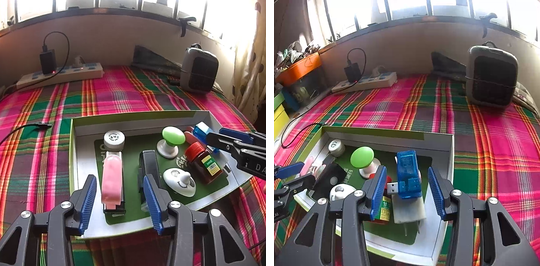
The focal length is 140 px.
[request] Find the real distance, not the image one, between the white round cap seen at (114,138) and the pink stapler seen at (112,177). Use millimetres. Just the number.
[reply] 65
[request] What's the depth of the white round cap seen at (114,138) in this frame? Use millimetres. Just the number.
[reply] 176
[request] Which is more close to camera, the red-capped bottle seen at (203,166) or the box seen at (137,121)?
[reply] red-capped bottle
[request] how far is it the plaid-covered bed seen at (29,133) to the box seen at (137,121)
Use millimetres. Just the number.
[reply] 179
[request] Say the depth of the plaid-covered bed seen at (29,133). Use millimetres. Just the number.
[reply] 184
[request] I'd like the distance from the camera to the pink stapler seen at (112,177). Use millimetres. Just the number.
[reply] 120
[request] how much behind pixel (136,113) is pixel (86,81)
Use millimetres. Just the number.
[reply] 136
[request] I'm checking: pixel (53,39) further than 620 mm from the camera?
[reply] No
